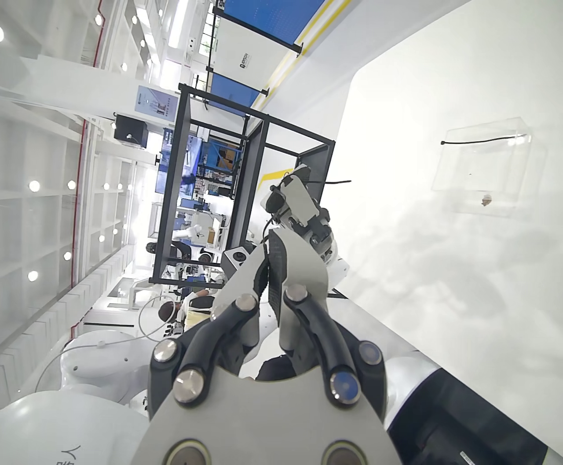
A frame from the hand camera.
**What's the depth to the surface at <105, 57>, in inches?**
Approximately 112.0in.

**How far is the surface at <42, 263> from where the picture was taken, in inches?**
Somewhere near 123.1in.

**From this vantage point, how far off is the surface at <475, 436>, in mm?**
About 444mm from the camera.

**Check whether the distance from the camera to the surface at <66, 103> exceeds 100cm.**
yes

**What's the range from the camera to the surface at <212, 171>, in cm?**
410.6cm.

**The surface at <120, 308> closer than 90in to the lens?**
no

